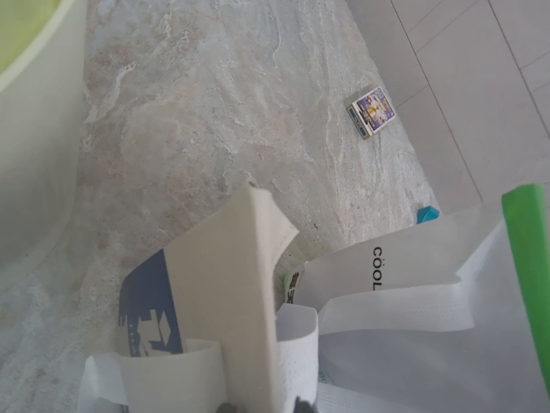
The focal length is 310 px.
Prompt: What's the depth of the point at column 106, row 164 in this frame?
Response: 31.6 centimetres.

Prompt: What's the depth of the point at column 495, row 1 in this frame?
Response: 50.4 centimetres.

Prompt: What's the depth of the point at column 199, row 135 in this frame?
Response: 38.1 centimetres.

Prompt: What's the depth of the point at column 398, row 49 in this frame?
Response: 62.8 centimetres.

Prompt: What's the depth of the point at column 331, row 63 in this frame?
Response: 55.2 centimetres.

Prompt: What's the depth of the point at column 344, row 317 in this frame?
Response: 22.6 centimetres.

